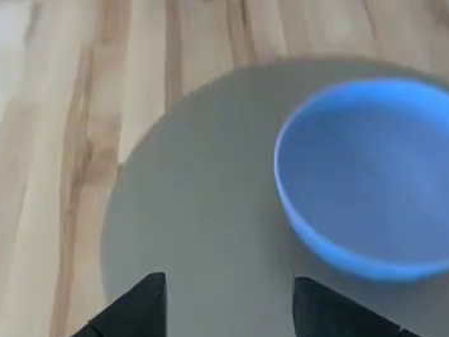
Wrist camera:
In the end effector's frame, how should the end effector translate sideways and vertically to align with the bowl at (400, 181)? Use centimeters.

right: 15.1, down: 2.6

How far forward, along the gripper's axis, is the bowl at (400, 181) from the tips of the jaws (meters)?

0.221

